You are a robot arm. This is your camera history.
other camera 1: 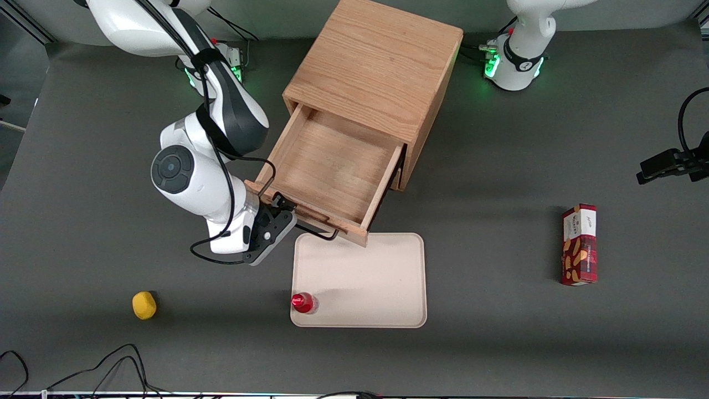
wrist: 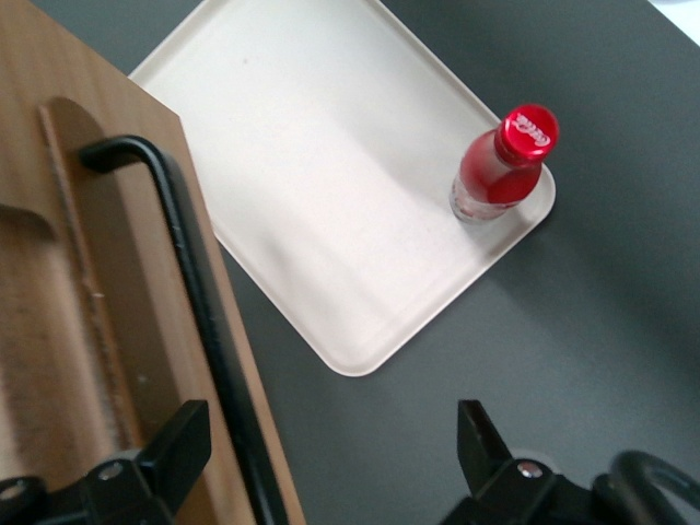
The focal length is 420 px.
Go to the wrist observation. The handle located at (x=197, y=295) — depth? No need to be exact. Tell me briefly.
It's roughly 0.16 metres from the lens.
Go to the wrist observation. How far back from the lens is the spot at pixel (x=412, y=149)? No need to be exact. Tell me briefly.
Roughly 0.40 metres from the viewpoint.
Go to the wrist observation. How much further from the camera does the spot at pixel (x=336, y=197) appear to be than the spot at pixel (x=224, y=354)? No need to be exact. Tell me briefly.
Depth difference is 0.25 metres.
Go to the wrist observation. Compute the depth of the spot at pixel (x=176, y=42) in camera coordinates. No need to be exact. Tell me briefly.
The depth is 0.43 metres.
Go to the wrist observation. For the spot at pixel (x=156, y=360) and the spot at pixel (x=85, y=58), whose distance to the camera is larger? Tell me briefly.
The spot at pixel (x=85, y=58) is further.
